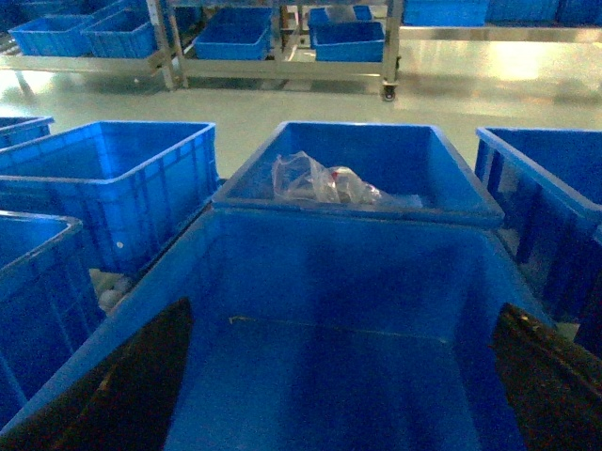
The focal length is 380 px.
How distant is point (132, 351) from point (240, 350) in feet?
1.349

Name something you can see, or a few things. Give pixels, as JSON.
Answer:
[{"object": "empty blue bin", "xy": [339, 283]}]

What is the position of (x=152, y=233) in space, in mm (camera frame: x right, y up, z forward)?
(-269, 1, 646)

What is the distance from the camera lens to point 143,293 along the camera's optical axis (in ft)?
1.032

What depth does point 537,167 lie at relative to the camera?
1.826 ft

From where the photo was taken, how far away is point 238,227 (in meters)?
0.454

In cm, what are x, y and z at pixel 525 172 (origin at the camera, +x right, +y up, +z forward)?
(33.0, 9.5, 57.7)

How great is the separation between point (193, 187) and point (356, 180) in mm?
346

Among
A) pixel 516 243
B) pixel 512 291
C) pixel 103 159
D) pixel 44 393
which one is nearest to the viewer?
pixel 44 393

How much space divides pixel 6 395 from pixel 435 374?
433 millimetres

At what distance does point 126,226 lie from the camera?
0.583m

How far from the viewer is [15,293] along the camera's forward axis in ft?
1.156

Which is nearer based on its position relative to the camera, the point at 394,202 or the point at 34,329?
the point at 34,329

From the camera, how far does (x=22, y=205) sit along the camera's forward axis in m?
0.571

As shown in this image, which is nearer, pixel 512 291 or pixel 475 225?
pixel 512 291

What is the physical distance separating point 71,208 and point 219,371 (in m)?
0.344

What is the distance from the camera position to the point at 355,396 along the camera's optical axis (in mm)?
415

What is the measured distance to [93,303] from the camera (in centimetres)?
46.2
